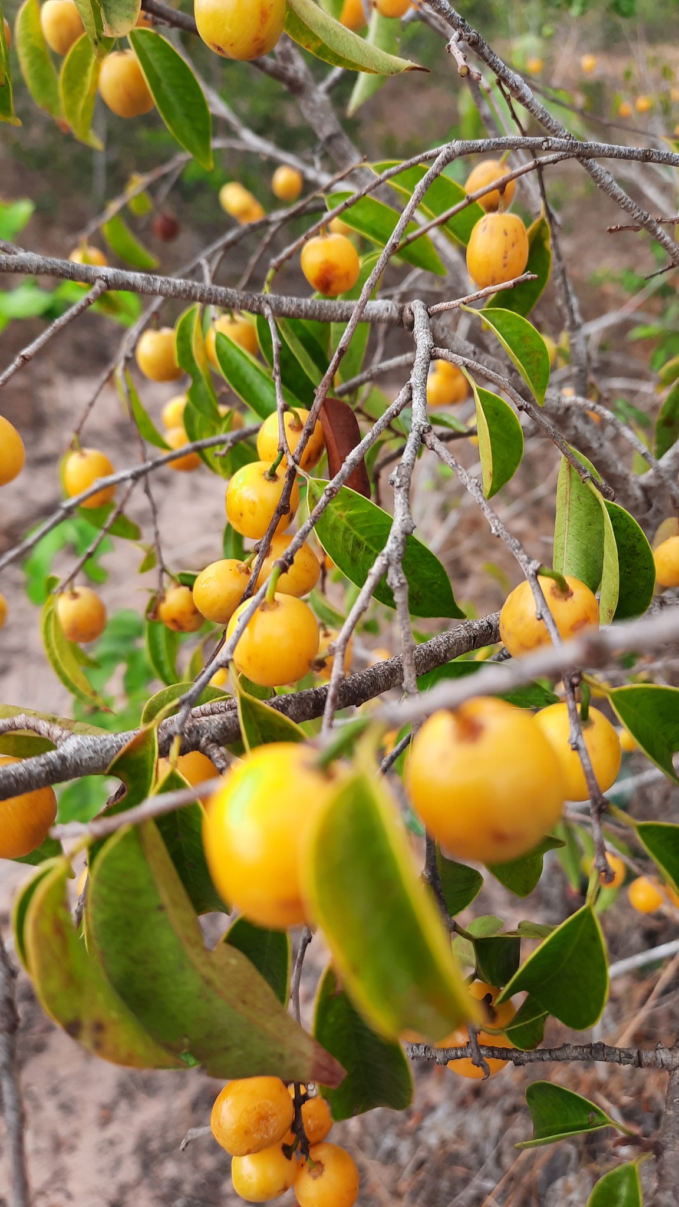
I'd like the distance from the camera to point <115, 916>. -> Around 18.0 centimetres
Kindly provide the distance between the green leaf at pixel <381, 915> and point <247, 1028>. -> Around 6.3 centimetres
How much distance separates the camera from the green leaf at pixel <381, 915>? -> Around 13.7 centimetres
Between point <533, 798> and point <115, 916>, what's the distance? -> Around 8.7 centimetres
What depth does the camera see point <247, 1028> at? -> Around 18.2 centimetres
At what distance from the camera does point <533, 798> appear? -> Around 14.8 centimetres
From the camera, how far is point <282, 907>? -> Around 14.9 centimetres
